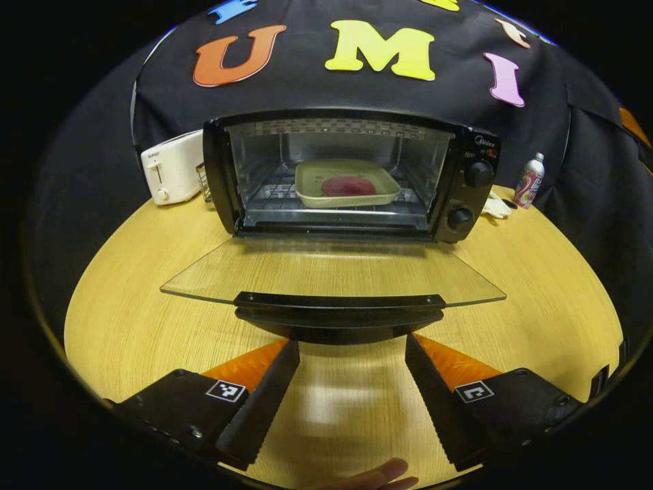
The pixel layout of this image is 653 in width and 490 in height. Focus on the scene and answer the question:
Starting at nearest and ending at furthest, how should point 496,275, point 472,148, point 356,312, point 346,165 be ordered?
point 356,312, point 472,148, point 496,275, point 346,165

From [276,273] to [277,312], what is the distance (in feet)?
0.394

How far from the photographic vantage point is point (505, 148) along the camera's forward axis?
472mm

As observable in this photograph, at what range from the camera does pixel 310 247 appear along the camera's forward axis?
0.878 feet

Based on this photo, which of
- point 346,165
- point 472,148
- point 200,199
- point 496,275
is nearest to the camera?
point 472,148

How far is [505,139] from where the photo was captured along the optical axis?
0.456m

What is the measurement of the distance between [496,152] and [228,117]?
27.7cm

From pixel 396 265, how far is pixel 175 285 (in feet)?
0.897

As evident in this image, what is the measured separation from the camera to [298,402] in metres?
0.127

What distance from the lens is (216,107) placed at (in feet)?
1.463

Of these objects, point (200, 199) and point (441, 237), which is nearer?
point (441, 237)

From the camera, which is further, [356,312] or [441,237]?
[441,237]

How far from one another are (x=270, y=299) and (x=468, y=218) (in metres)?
0.221

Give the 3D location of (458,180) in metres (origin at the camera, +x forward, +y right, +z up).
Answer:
(0.187, 0.134, 0.079)

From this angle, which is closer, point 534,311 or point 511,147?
point 534,311

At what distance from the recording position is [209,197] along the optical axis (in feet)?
1.094

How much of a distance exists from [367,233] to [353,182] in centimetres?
8.8

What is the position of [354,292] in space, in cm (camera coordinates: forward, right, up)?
(21.3, 2.8, -5.5)

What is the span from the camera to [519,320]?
0.161 metres

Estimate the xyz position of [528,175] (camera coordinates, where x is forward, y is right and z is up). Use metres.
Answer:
(0.322, 0.466, 0.194)

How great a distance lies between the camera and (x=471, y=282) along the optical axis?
21.4cm

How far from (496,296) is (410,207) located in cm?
16.6

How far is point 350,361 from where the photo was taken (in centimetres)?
15.7
